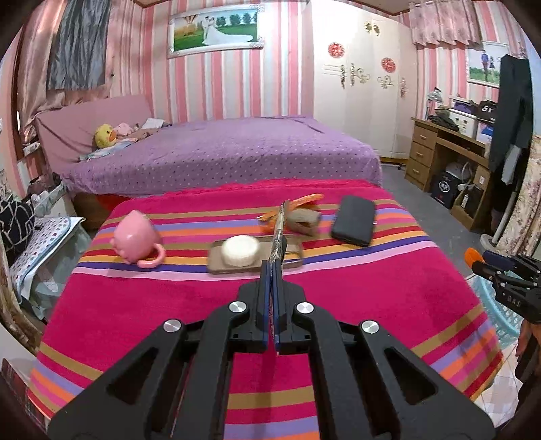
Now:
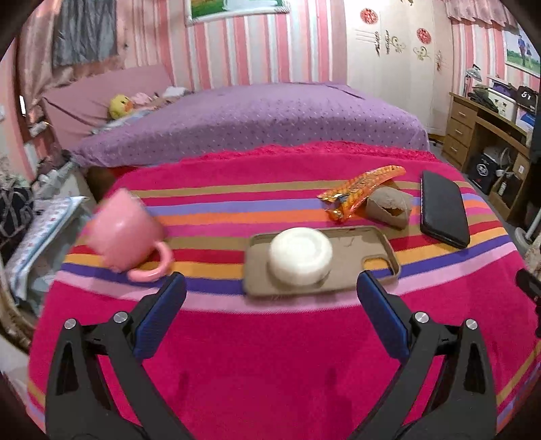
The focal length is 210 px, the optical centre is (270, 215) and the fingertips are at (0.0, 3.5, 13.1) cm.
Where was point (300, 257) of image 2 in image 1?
[239, 250]
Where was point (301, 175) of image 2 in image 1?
[250, 204]
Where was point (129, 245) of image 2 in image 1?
[139, 244]
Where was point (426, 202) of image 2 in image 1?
[338, 217]
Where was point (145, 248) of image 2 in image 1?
[148, 248]
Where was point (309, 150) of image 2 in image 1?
[258, 186]
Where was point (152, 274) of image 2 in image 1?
[153, 262]
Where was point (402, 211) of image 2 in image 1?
[309, 223]
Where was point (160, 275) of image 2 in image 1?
[158, 263]
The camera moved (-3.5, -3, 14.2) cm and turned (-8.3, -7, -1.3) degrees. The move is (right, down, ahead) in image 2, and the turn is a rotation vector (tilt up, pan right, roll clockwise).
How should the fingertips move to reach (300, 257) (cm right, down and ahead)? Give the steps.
Same point in image 1: (239, 250)
Lens distortion: small
With the camera's turn undone = (239, 250) rotated by (8.3, 7, 1.3) degrees = (265, 219)
Disparity in y = 219 - 257 = -38 px
Pixels from centre = 219 - 215 = 4 px
Depth = (focal length × move down - pixels from centre × move ahead) / disparity = (210 × (-3) - 4 × 14.2) / (-38) = (-630 - 56.8) / (-38) = -686.8 / (-38) = 18.1 cm
Right of the camera = (x - centre x) × depth / focal length = (300 - 270) × 18.1 / 210 = 2.6 cm
Down from the camera = (y - centre y) × depth / focal length = (257 - 215) × 18.1 / 210 = 3.6 cm
Offset = (right, down, depth) - fingertips = (2.6, 3.6, 18.1) - (0.0, 3.5, 13.1) = (2.6, 0.1, 5.0) cm
Between the fingers? no
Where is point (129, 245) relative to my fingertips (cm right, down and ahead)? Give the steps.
Same point in image 1: (139, 244)
Lens distortion: too large to triangulate
Estimated depth ≈ 16.4 cm
Right of the camera ≈ -13.4 cm
Down from the camera ≈ 2.8 cm
Offset = (right, down, depth) - fingertips = (-13.4, 2.8, 16.4) - (0.0, 3.5, 13.1) = (-13.4, -0.7, 3.3) cm
Between the fingers? no
